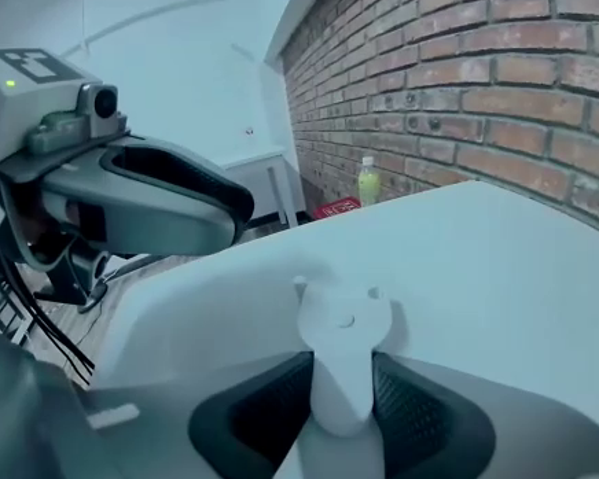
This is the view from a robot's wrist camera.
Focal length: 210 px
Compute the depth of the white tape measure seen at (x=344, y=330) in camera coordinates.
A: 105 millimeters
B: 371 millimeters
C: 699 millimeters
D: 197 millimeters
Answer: A
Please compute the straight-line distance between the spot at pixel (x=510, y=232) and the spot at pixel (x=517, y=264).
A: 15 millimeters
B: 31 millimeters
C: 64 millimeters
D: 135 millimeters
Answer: C
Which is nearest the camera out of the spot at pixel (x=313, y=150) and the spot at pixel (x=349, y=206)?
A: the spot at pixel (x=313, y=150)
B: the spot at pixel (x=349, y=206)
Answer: B
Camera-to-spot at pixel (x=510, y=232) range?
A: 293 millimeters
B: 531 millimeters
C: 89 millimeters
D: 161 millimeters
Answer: D
